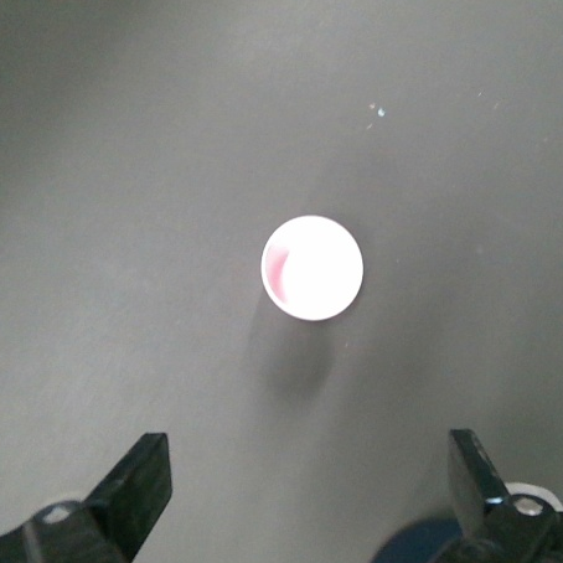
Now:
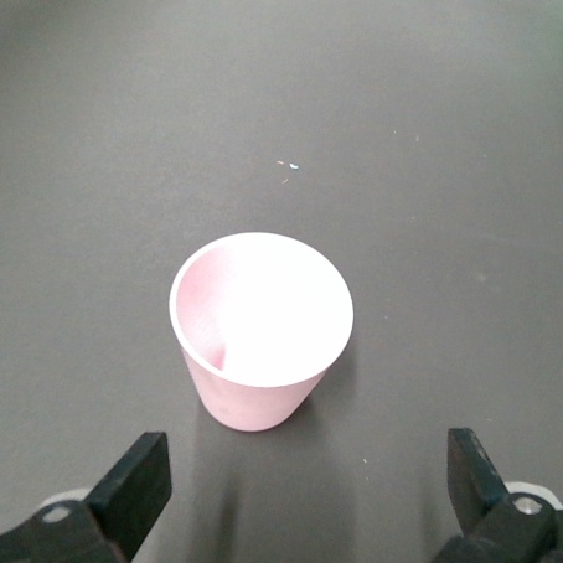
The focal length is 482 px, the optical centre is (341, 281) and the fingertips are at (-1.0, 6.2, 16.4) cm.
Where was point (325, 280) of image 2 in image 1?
[348, 252]
